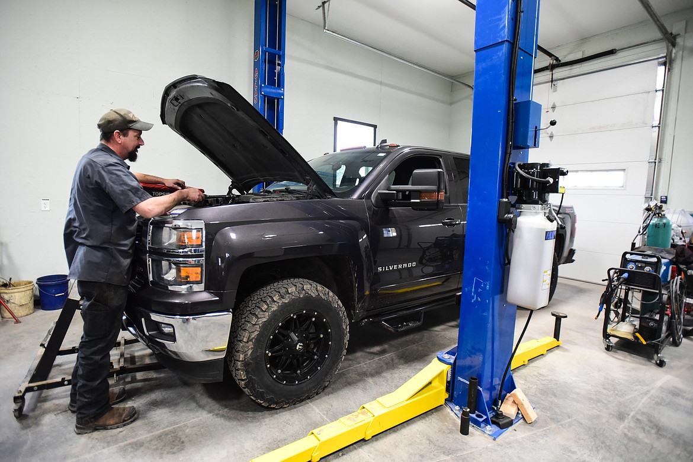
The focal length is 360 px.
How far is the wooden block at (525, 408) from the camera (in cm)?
217.2
